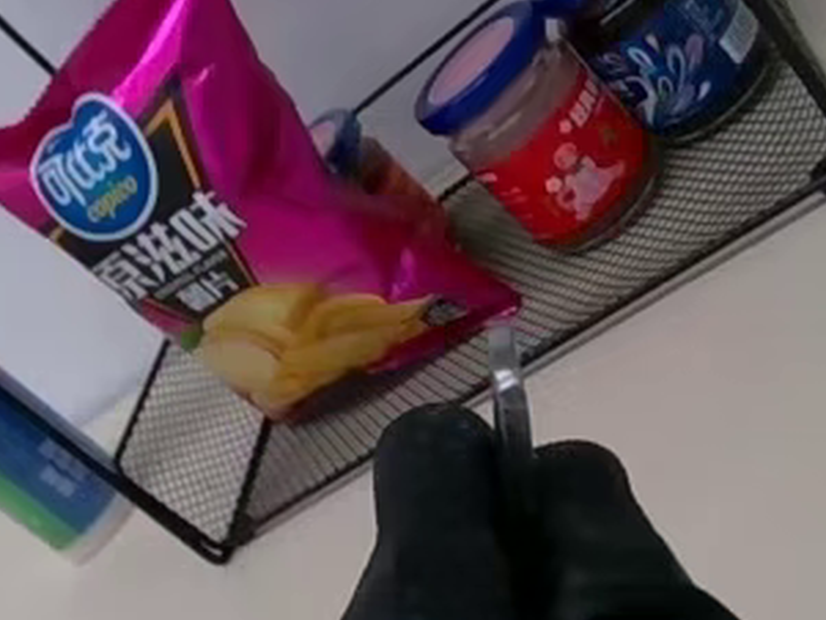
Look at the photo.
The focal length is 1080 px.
Would the red-lidded jar near column 544, row 138 go between two walls 10 cm apart? -> yep
How far into the scene is the red-lidded jar near column 544, row 138, counting from the camera? (in cm) -> Relative to the camera, the red-lidded jar near column 544, row 138 sits at a depth of 38.5 cm.
How long is the red-lidded jar near column 544, row 138 from one end to the other? (in cm) -> The longest measurement of the red-lidded jar near column 544, row 138 is around 9.0 cm.
